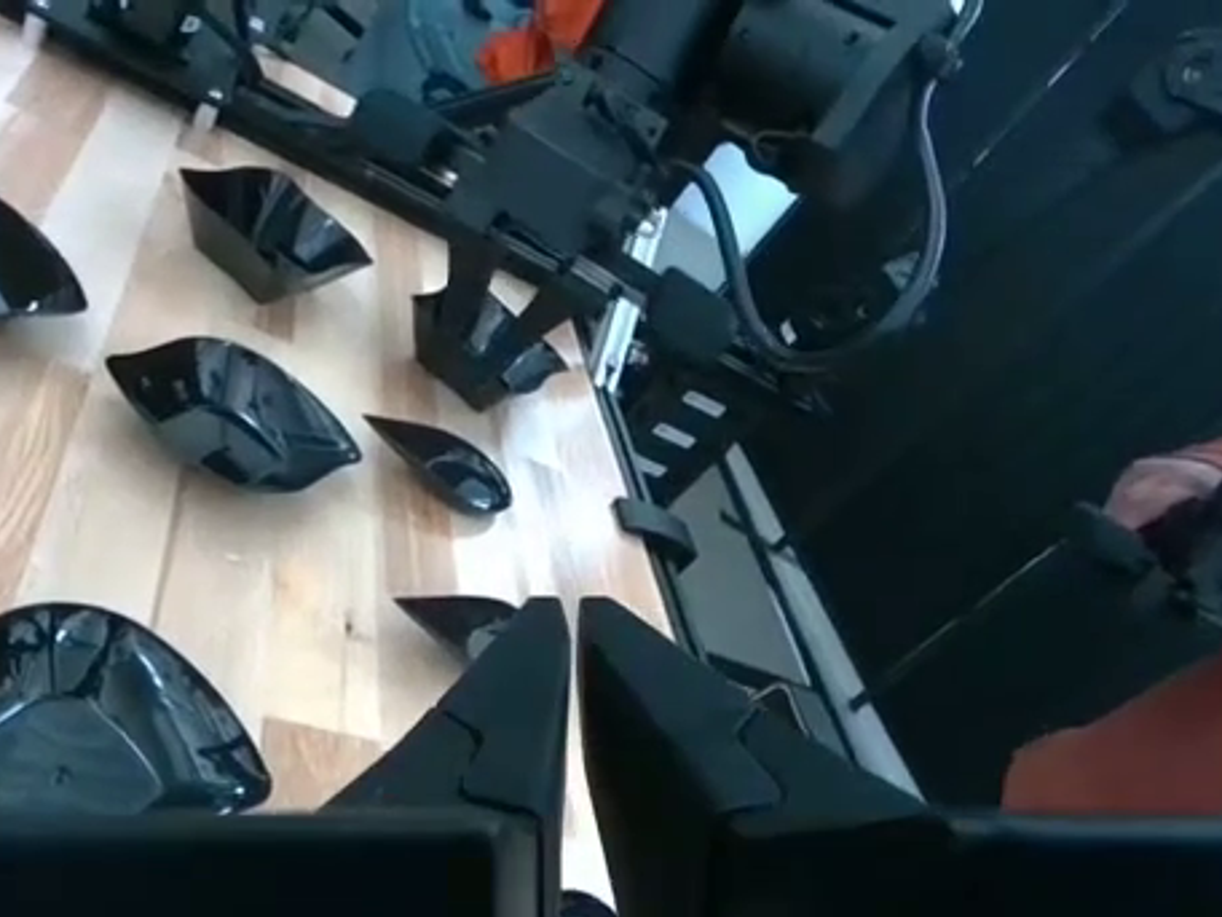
width of the glossy black teardrop plate @ x=226, y=406 in scene (centimeters)	5.5
longest side of the glossy black teardrop plate @ x=226, y=406 (centimeters)	10.2
the glossy black teardrop plate @ x=226, y=406 compared to the glossy black teardrop-shaped mini plate @ x=52, y=714, nearer	glossy black teardrop-shaped mini plate
